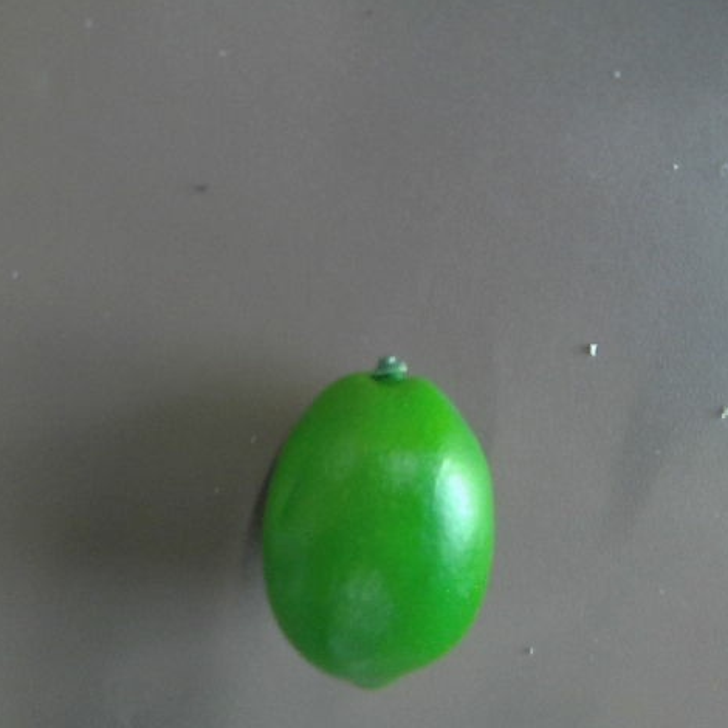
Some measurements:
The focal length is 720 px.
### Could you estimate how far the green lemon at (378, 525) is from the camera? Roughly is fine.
Roughly 6in from the viewpoint.

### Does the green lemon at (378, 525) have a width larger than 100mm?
no

